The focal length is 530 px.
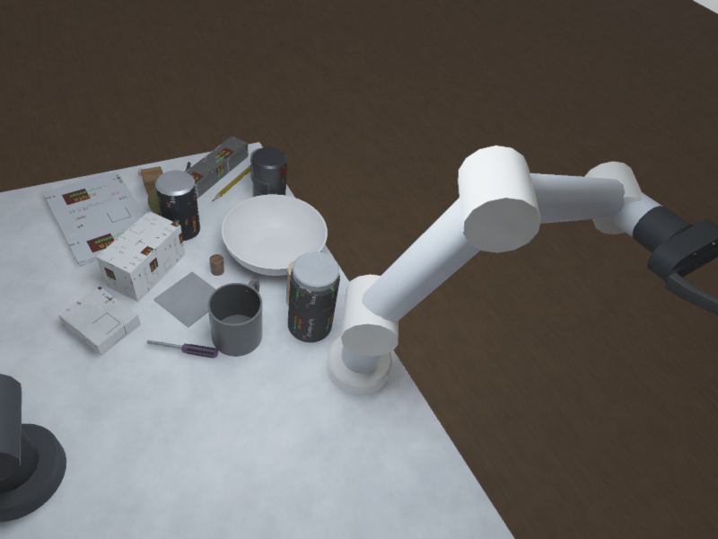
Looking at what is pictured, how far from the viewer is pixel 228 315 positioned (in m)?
0.888

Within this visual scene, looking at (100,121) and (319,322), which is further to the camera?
(100,121)

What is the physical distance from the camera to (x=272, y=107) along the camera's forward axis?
2.468m

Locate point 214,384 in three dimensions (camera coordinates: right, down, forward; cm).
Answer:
(-22.2, 17.6, 81.1)

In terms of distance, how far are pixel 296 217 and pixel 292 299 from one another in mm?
259

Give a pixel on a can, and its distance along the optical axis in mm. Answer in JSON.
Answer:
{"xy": [179, 201], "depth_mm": 912}

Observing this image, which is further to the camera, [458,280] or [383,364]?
[458,280]

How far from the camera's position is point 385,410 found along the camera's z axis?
2.696ft

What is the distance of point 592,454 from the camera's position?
5.051 feet

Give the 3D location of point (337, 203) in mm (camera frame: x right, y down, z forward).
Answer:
(-88, -263, 2095)

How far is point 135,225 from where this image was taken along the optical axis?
89.6 centimetres

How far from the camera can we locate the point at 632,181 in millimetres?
819

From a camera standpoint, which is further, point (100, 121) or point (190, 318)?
point (100, 121)

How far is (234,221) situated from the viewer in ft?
3.231

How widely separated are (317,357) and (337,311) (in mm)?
103

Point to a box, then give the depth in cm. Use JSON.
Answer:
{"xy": [218, 163], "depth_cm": 109.2}

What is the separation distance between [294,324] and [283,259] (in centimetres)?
17.9

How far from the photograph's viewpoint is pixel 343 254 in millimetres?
1919

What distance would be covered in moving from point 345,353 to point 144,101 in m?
2.017

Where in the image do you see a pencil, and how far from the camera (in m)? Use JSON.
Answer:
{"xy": [232, 183], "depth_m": 1.100}
